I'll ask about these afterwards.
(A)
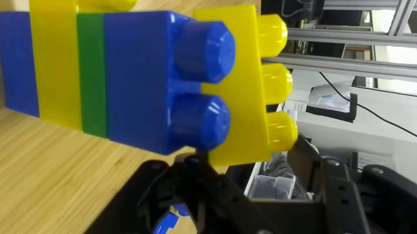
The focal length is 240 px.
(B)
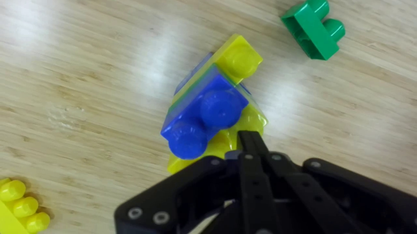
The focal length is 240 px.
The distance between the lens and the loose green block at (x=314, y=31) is 24.1 cm.
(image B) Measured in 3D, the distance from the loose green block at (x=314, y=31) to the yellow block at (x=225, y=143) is 15.2 cm.
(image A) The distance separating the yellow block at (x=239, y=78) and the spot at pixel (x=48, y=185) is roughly 19.4 cm.
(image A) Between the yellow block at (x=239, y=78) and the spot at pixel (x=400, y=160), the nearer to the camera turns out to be the yellow block at (x=239, y=78).
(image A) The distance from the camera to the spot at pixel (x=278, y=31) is 13.5 cm.
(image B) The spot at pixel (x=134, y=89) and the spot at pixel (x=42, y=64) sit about 10.6 cm from each other.
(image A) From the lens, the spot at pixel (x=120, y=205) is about 8.8 cm away.
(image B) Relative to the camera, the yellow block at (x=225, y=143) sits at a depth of 19.0 cm.
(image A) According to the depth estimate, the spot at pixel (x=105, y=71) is 11.8 cm from the camera.
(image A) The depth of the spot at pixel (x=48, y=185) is 21.0 cm.
